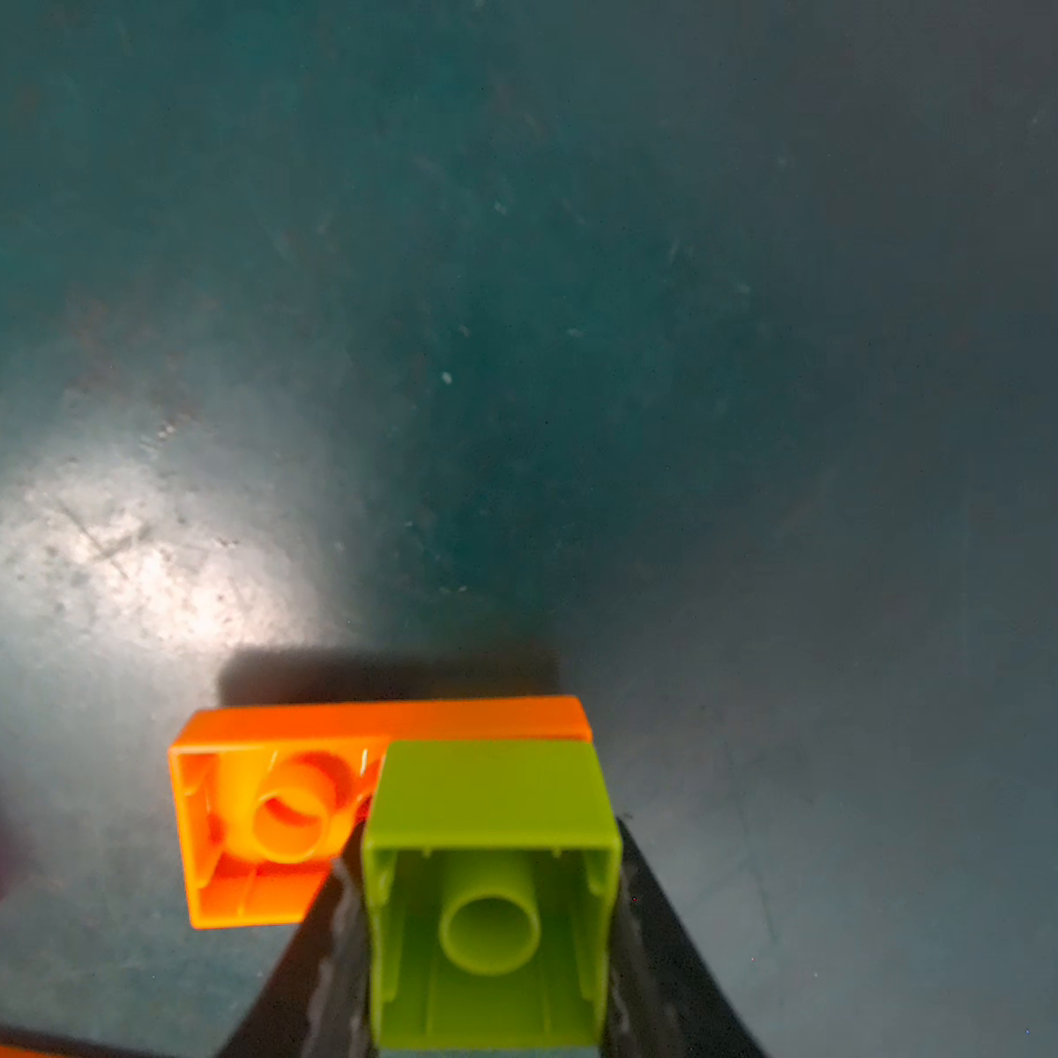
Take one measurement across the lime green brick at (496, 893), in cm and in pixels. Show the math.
Real span ≈ 3.2 cm
Edge pixels: (366, 895), (616, 893)
Span in the image = sqrt((616 - 366)^2 + (895 - 893)^2) = 250 px
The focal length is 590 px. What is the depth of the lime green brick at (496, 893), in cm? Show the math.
Depth = focal length * real span / span in the image = 590 * 3.2 / 250 = 7.6 cm
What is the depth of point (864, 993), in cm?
13.2
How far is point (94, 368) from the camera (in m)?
0.090
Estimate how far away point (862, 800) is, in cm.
12.0
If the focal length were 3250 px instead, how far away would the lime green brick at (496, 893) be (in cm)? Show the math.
Depth = focal length * real span / span in the image = 3250 * 3.2 / 250 = 41.6 cm
